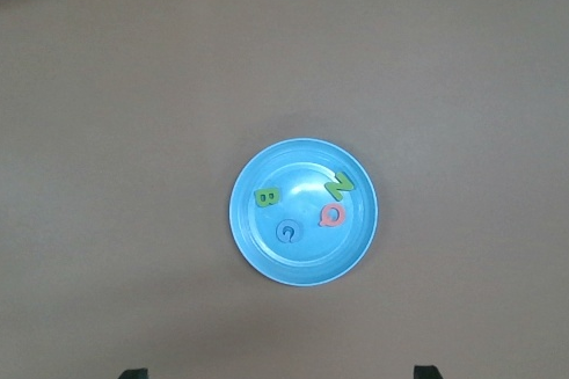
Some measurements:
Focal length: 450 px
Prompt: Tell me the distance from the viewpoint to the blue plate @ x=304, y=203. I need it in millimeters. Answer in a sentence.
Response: The camera sees the blue plate @ x=304, y=203 at a depth of 621 mm.

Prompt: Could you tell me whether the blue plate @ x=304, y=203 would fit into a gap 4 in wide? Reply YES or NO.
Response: NO

